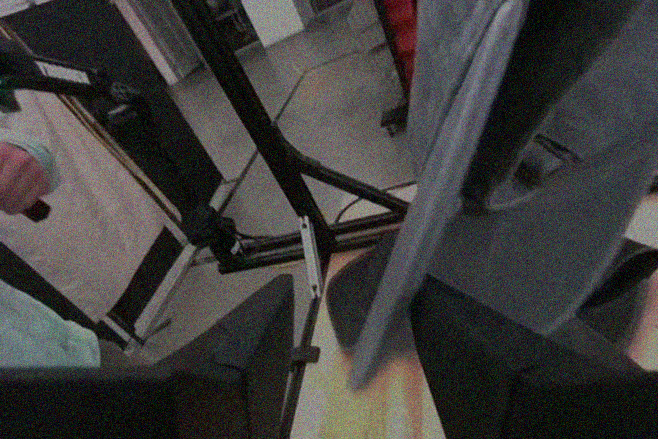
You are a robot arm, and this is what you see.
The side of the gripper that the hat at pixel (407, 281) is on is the right.
